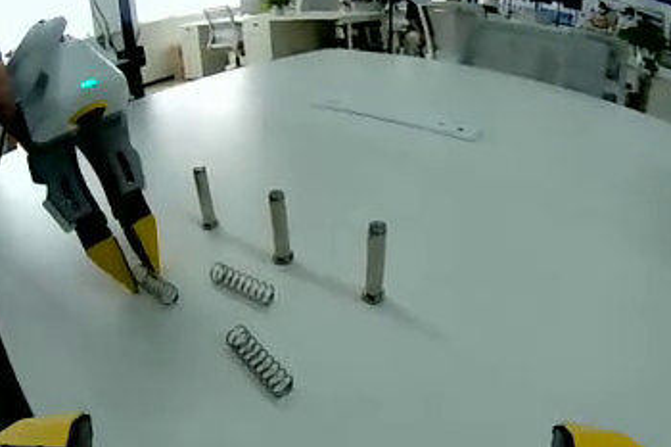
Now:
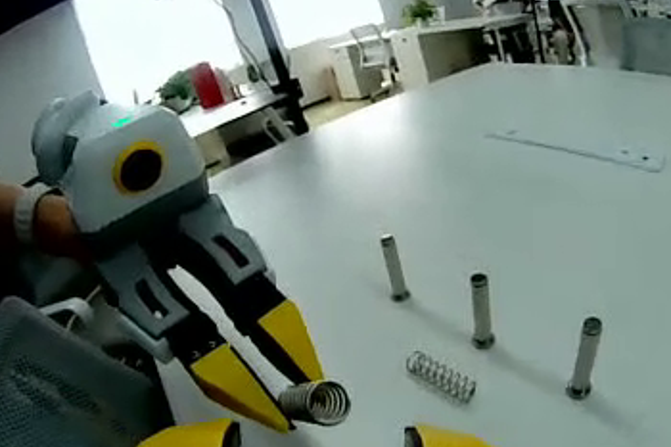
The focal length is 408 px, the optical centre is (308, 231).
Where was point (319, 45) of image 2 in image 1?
[171, 22]
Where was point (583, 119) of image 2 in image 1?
[410, 98]
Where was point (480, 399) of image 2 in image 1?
[278, 302]
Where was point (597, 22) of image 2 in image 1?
[452, 25]
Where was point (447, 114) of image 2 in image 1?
[282, 85]
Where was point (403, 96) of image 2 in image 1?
[242, 70]
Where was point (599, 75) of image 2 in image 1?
[440, 67]
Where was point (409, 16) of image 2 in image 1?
[265, 2]
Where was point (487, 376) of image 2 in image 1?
[286, 284]
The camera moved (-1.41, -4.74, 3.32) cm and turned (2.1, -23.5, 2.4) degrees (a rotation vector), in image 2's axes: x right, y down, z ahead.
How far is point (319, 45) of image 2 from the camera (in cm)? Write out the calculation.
Same point in image 1: (171, 22)
Lens distortion: too large to triangulate
Depth by eye ≈ 443.3 cm
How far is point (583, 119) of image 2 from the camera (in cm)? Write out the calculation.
Same point in image 1: (410, 98)
Lens distortion: too large to triangulate
Depth by eye ≈ 55.9 cm
